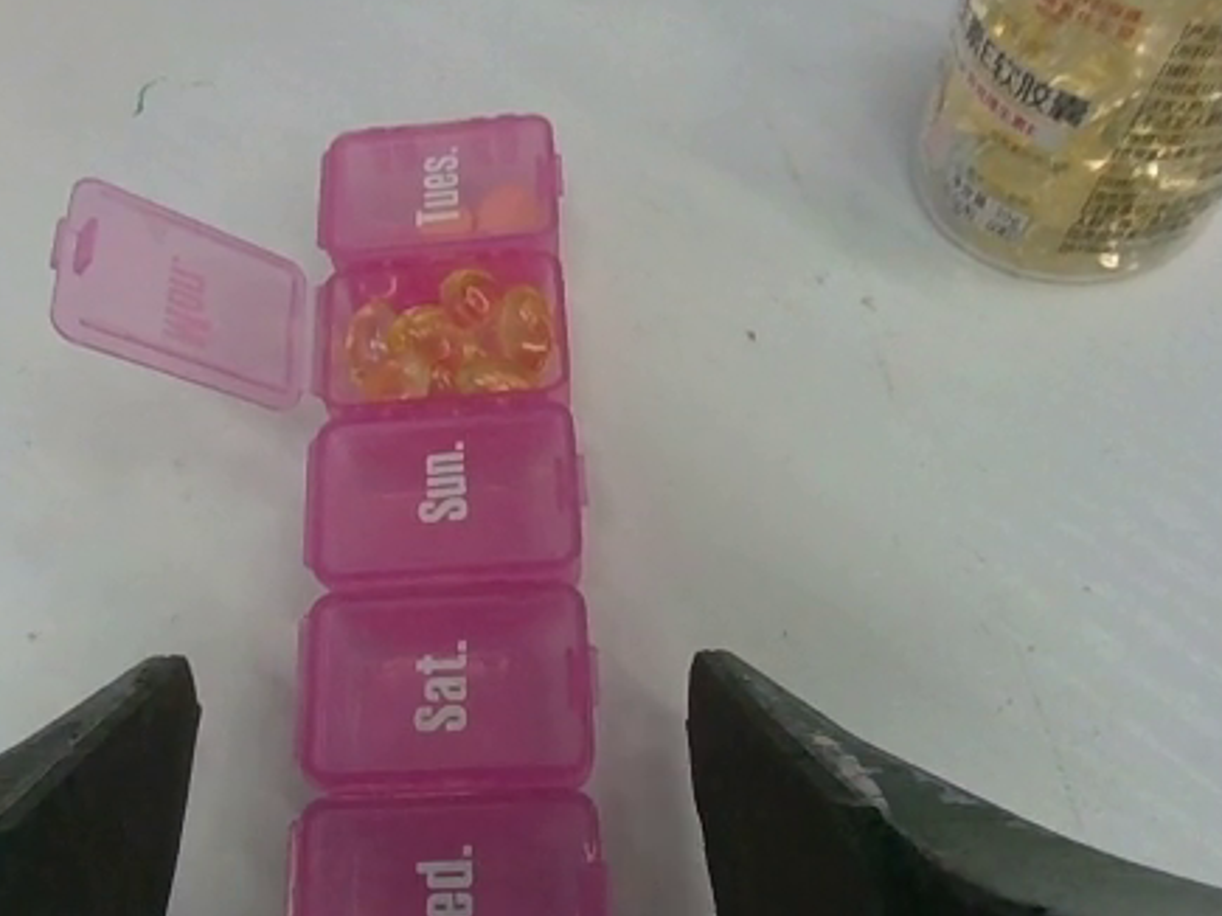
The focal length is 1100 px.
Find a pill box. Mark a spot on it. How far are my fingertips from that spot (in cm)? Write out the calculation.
Where the fingertips would meet: at (437, 679), depth ≈ 14.9 cm
Pill box: at (448, 911), depth ≈ 13.3 cm
Forward = object depth − fingertip depth = 13.3 − 14.9 = -1.6 cm
Right of the fingertips ≈ 0.1 cm
Down from the fingertips ≈ 2.6 cm
Straight-line distance = √(forward² + right² + down²) = √((-1.6)² + 0.1² + 2.6²) = 3.1 cm
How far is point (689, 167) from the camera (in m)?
0.205
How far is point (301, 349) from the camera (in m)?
0.183
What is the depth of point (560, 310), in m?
0.170
